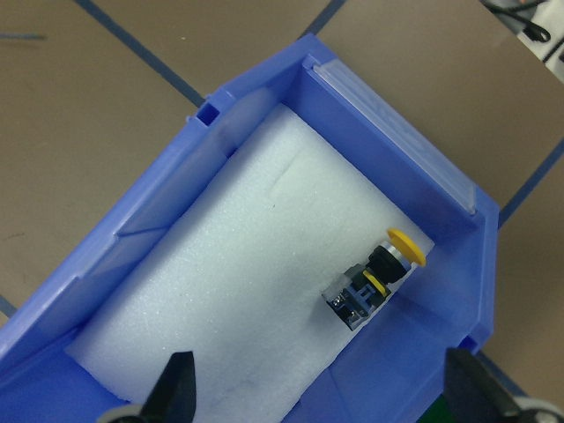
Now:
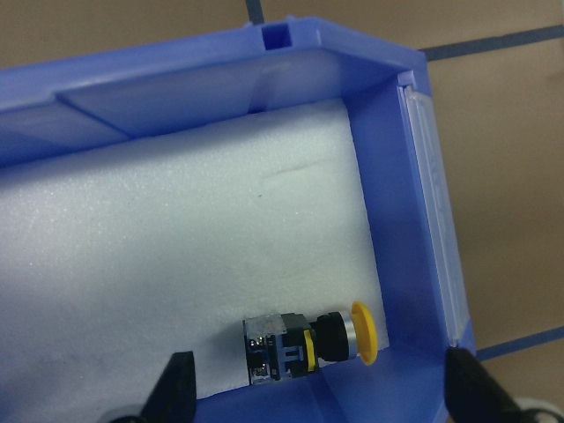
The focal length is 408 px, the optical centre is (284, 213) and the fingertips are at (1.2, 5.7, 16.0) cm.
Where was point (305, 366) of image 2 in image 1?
[379, 294]
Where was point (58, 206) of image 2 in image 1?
[155, 301]
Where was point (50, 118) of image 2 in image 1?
[120, 249]
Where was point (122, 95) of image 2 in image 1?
[149, 208]
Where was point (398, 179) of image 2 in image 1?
[355, 129]
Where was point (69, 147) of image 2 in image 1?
[137, 259]
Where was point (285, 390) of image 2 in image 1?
[380, 321]
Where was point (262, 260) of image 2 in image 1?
[305, 246]
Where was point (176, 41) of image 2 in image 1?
[158, 158]
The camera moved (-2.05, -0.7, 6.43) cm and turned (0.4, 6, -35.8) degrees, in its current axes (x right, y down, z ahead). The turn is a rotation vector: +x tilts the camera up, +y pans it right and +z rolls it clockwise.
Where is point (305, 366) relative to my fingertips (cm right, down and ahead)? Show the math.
Match in image 1: (379, 294)
Lens distortion: small
With the camera's turn undone = (379, 294) rotated by (-0.4, -6, 35.8) degrees = (273, 323)
Shift in y = 323 - 366 = -43 px
Pixels from centre = 323 - 213 = 110 px
Depth = (focal length * move down - pixels from centre * move ahead) / shift = (408 * (-0.7) - 110 * 6.43) / (-43) = (-285.6 - 707.3) / (-43) = -992.9 / (-43) = 23.1 cm
Right of the camera = (x - centre x) * depth / focal length = (305 - 284) * 23.1 / 408 = 1.2 cm
Down from the camera = (y - centre y) * depth / focal length = (366 - 213) * 23.1 / 408 = 8.7 cm
Offset = (right, down, depth) - fingertips = (1.2, 8.7, 23.1) - (1.2, 5.7, 16.0) = (0.0, 3.0, 7.1) cm
Between the fingers? no
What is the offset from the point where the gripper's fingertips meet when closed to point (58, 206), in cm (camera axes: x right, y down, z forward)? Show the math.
Match in image 1: (155, 301)
Lens distortion: small
With the camera's turn undone = (155, 301) rotated by (-0.4, -6, 35.8) degrees = (79, 198)
Shift in x = 79 - 58 = 21 px
Pixels from centre = 79 - 284 = -205 px
Depth = (focal length * move right - pixels from centre * move ahead) / shift = (408 * (-2.05) - (-205) * 6.43) / 21 = (-836.4 - (-1318.15)) / 21 = 481.75 / 21 = 22.9 cm
Right of the camera = (x - centre x) * depth / focal length = (58 - 284) * 22.9 / 408 = -12.7 cm
Down from the camera = (y - centre y) * depth / focal length = (206 - 213) * 22.9 / 408 = -0.4 cm
Offset = (right, down, depth) - fingertips = (-12.7, -0.4, 22.9) - (1.2, 5.7, 16.0) = (-13.9, -6.1, 6.9) cm
Between the fingers? no
